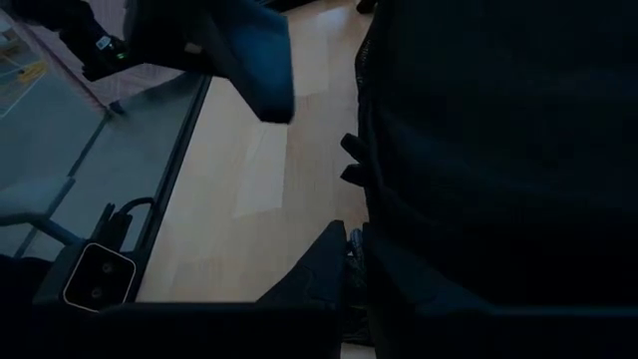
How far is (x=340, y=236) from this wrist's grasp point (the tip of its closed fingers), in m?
0.02

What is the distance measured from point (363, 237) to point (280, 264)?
146 mm

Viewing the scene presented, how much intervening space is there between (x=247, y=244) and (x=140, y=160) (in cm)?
199.6

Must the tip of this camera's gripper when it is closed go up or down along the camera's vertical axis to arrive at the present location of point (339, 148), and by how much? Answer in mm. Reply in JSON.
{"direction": "up", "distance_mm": 47}

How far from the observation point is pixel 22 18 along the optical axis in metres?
0.48

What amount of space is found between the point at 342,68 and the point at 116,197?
1.85 meters

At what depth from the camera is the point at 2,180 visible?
234.2 cm

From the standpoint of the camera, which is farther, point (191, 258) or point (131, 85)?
point (131, 85)

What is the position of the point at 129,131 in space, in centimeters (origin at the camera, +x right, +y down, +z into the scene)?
(-132.9, -34.1, 221.2)

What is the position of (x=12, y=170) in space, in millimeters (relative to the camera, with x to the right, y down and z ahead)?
(-2318, -82, 2402)

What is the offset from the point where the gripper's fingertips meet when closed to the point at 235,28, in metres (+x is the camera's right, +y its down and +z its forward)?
(-0.046, -0.080, 0.021)

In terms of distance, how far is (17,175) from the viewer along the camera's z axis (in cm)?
232.7

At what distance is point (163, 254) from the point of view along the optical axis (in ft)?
0.88

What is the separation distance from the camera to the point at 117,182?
1.86 m

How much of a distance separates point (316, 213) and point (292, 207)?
0.87 inches

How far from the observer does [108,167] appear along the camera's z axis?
2007mm

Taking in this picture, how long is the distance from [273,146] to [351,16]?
0.744ft

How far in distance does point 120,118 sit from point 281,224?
263.0 centimetres

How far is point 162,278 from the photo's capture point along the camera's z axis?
0.828 ft

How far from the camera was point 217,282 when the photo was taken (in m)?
0.23

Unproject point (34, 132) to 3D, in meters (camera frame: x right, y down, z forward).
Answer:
(-2.444, -0.413, 2.722)

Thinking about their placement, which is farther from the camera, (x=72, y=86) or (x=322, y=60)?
(x=72, y=86)

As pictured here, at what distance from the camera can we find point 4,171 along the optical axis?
2.43 meters

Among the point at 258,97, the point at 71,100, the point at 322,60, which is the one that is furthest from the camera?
the point at 71,100

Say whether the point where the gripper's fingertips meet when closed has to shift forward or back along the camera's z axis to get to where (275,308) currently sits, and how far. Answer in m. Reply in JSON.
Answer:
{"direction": "back", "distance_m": 0.074}

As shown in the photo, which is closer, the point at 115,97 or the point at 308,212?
the point at 308,212

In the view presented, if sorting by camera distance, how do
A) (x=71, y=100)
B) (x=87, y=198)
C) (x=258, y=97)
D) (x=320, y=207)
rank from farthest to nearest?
1. (x=71, y=100)
2. (x=87, y=198)
3. (x=320, y=207)
4. (x=258, y=97)
